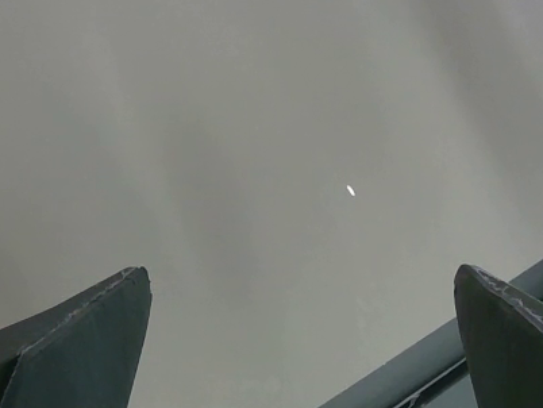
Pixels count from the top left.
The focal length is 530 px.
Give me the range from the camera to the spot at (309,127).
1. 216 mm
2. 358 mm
2
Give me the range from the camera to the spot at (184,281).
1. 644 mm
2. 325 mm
2
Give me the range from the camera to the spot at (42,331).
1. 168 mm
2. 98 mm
2
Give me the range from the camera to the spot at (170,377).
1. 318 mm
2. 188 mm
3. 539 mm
1
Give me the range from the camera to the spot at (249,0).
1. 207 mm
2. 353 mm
2
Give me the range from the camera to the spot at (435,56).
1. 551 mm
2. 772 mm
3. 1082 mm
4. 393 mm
4
